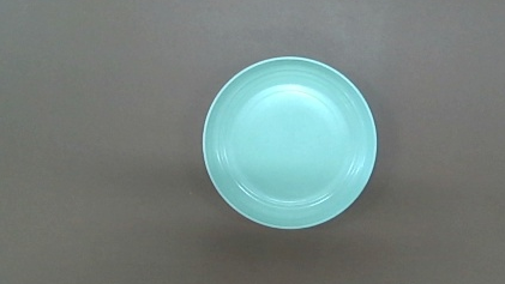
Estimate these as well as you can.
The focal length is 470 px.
the green plate at <290, 136> how wide
(in cm)
approximately 20cm
From where this photo was taken, how far away is the green plate at <290, 136>? (in cm)
approximately 55cm
